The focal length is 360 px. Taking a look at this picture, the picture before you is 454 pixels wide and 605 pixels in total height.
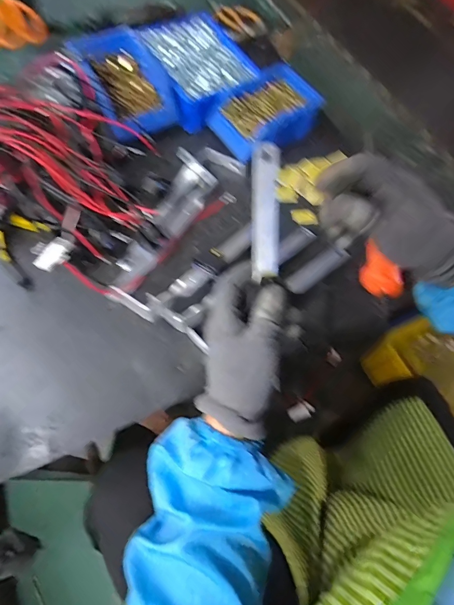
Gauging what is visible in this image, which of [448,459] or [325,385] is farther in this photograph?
[325,385]

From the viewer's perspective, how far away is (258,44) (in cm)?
70.9

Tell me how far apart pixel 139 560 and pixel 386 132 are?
1.998 meters

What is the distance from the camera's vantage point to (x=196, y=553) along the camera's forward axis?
0.276m

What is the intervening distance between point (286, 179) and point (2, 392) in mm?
498

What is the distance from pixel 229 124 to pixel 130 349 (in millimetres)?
386

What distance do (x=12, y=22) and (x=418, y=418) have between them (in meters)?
0.961

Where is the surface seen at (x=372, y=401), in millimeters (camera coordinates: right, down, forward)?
(444, 303, 1137)

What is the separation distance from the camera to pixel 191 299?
44.0 centimetres

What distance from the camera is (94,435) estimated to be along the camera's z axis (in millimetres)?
402

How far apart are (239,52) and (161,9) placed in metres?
0.226

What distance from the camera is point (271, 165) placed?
12.91 inches

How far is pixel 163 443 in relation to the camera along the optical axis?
32.2 cm

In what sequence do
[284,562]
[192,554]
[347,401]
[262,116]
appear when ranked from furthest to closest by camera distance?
[347,401]
[262,116]
[284,562]
[192,554]

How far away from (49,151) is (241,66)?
1.172ft

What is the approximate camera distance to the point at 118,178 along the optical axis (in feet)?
1.646

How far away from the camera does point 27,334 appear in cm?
44.7

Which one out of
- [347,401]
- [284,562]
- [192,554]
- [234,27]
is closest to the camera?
[192,554]

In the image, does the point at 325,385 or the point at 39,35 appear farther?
the point at 325,385

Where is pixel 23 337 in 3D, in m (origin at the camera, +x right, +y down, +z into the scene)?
(-0.258, 0.044, 0.446)

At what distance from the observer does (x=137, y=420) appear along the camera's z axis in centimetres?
41.7

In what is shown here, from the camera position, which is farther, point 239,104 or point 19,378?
point 239,104

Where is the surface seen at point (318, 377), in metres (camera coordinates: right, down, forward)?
(0.292, 0.242, 1.188)
